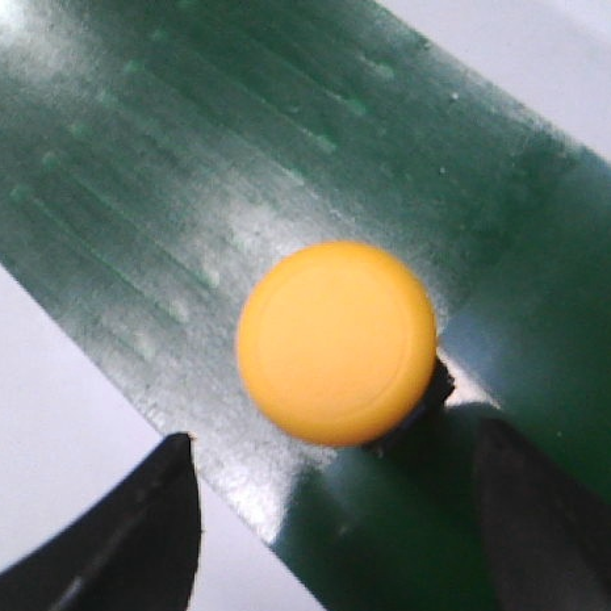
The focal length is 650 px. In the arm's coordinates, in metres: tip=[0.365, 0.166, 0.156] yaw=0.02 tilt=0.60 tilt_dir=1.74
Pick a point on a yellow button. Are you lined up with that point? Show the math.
Yellow button: pixel (338, 325)
Where the gripper would land, going straight down: (371, 469)
Error right in the picture: about -0.001 m
Error up in the picture: about 0.028 m
Picture right, in the arm's axes = (cos(yaw), sin(yaw)) = (cos(0.02), sin(0.02)) = (1.000, 0.020)
Picture up, in the arm's axes = (-sin(yaw), cos(yaw)) = (-0.020, 1.000)
Move = error right * picture right + error up * picture up = -0.001 * (1.000, 0.020) + 0.028 * (-0.020, 1.000) = (-0.002, 0.028) m
New position = tip + move = (0.365, 0.166) + (-0.002, 0.028) = (0.363, 0.194) m
Distance to move = sqrt((-0.002)^2 + 0.028^2) = 0.028 m
Lined up (within 0.02 m)? 0.028 >= 0.02, so no
